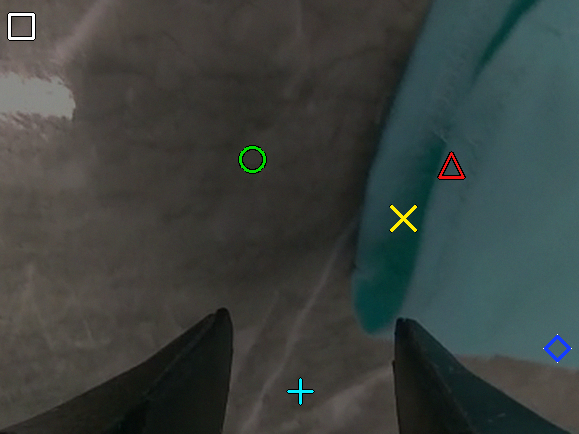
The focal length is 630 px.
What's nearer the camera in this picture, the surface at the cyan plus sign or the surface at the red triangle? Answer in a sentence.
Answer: The nearer to the camera, of the surface at the cyan plus sign and the surface at the red triangle, is the surface at the red triangle.
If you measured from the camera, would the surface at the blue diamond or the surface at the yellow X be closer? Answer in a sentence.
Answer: Between the surface at the blue diamond and the surface at the yellow X, the one closer to the camera is the surface at the yellow X.
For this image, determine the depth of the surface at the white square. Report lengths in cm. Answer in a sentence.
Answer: The surface at the white square appears at a camera distance of 12.9 cm.
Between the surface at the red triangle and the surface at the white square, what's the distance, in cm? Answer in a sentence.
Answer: The distance from the surface at the red triangle to the surface at the white square is 10.2 cm.
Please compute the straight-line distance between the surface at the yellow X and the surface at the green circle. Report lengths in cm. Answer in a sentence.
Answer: Going straight from the surface at the yellow X to the surface at the green circle covers 4.2 cm.
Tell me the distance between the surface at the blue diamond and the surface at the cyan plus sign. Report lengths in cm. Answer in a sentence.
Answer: The surface at the blue diamond and the surface at the cyan plus sign sit about 8.8 cm from each other.
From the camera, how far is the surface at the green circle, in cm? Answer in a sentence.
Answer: The z-distance from the camera to the surface at the green circle is 15.2 cm.
